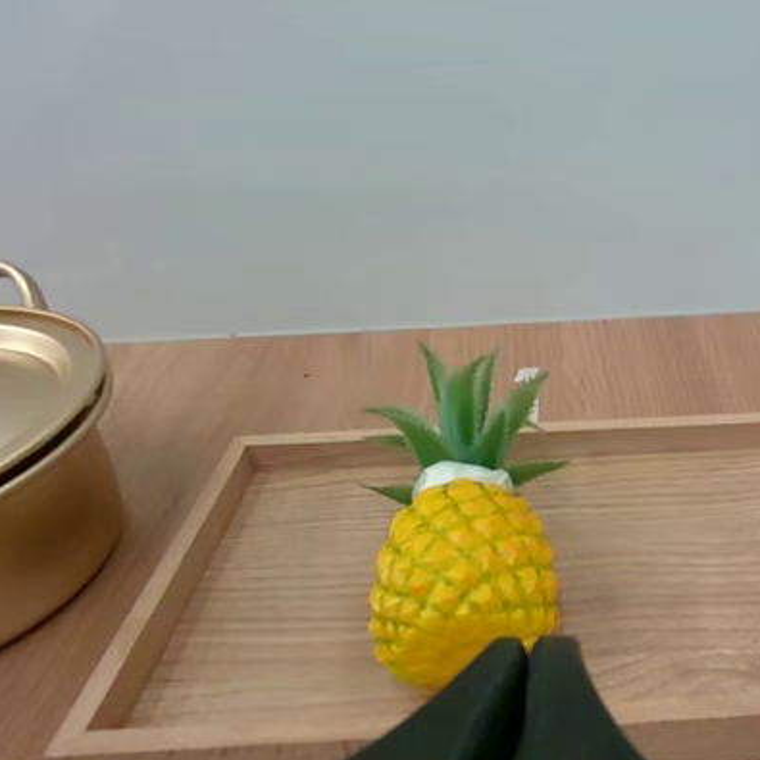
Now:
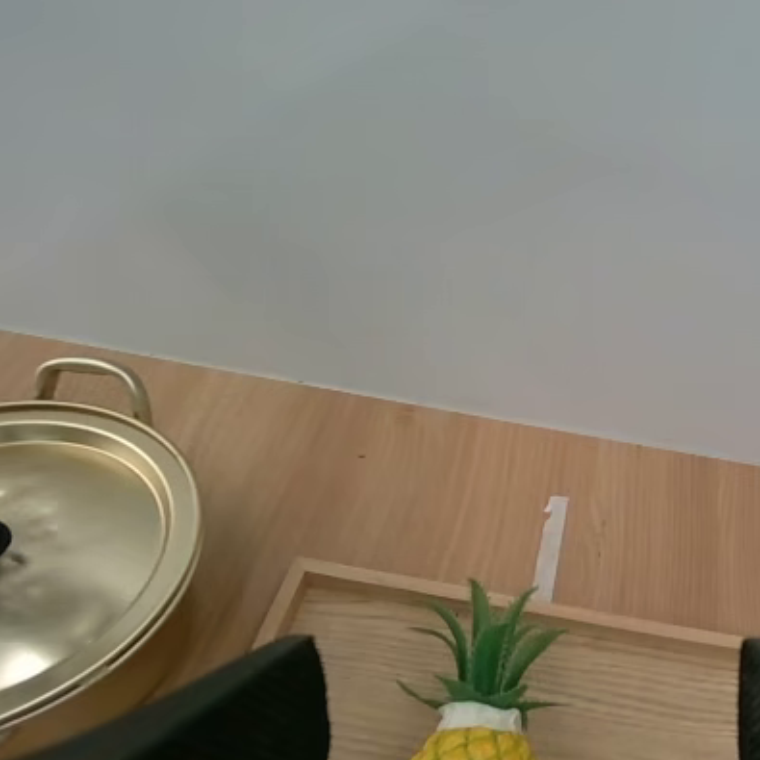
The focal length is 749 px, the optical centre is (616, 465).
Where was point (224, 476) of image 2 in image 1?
[155, 415]
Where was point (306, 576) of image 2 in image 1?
[249, 452]
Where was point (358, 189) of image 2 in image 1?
[246, 61]
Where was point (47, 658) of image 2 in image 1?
out of view
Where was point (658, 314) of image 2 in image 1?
[585, 141]
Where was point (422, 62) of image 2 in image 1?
out of view
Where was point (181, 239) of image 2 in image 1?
[75, 176]
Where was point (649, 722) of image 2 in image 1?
[676, 511]
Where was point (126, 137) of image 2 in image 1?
out of view
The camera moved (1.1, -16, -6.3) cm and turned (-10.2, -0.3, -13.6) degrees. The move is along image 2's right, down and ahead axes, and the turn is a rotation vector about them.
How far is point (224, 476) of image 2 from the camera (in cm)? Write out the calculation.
In image 1: (155, 415)
Lens distortion: small
Corrected for the turn = (155, 415) rotated by (10.2, 0.3, 13.6) degrees = (183, 167)
Parallax in y = 167 − 476 = -309 px
Pixels from centre = 167 − 465 = -298 px
Depth = (focal length × move down − pixels from centre × move ahead) ÷ parallax = (749 × (-16) − (-298) × (-6.3)) ÷ (-309) = (-11984 − 1877.4) ÷ (-309) = -13861.4 ÷ (-309) = 44.9 cm
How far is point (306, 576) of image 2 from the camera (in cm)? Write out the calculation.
In image 1: (249, 452)
Lens distortion: small
Corrected for the turn = (249, 452) rotated by (10.2, 0.3, 13.6) degrees = (273, 229)
Parallax in y = 229 − 576 = -347 px
Pixels from centre = 229 − 465 = -236 px
Depth = (focal length × move down − pixels from centre × move ahead) ÷ parallax = (749 × (-16) − (-236) × (-6.3)) ÷ (-347) = (-11984 − 1486.8) ÷ (-347) = -13470.8 ÷ (-347) = 38.8 cm
